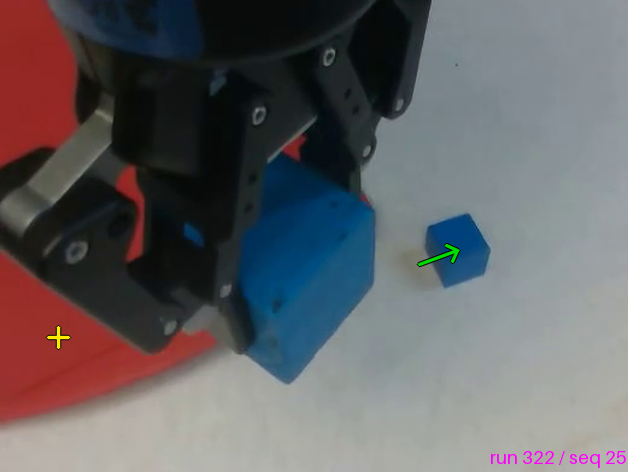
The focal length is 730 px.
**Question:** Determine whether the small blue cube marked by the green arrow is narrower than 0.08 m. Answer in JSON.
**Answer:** {"estimate": true}

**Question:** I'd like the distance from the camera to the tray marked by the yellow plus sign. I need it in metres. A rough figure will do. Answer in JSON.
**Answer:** {"estimate_m": 0.41}

